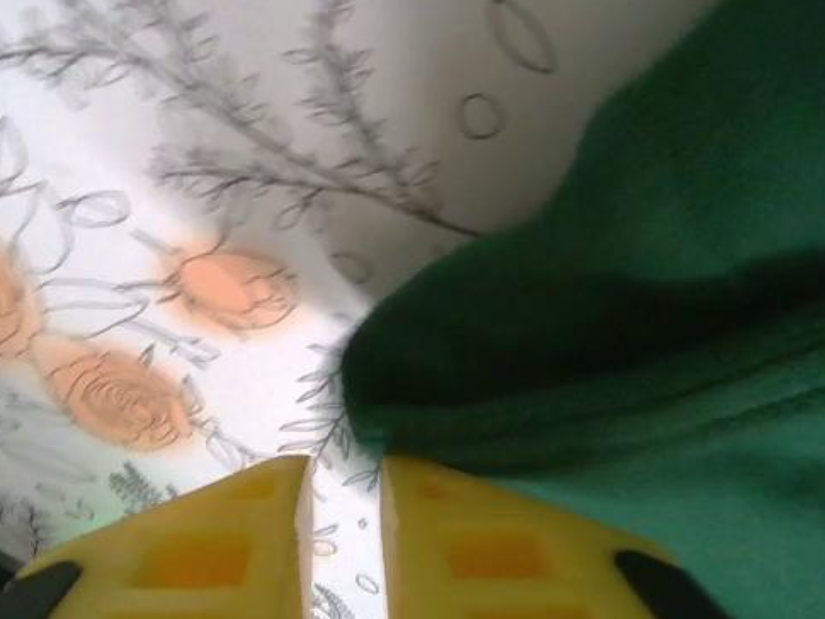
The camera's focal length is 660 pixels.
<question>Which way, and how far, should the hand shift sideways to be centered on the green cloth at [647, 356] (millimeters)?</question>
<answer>41 millimeters right</answer>
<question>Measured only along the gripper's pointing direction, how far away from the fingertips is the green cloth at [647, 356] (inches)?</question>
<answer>approx. 0.2 inches</answer>
